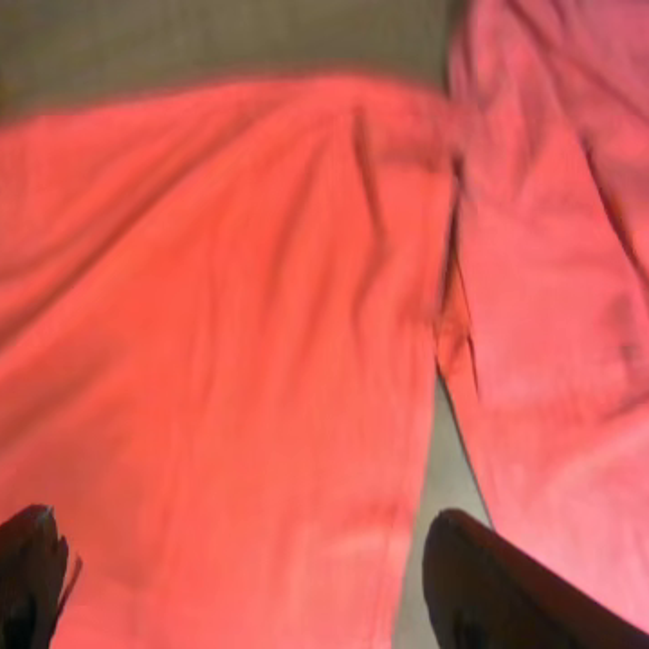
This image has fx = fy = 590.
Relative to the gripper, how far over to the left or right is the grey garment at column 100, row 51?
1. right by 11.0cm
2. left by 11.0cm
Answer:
2
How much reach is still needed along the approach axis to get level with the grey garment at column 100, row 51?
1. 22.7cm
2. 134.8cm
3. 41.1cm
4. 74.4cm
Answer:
3
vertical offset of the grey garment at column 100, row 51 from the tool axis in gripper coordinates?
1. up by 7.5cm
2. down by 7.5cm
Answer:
1
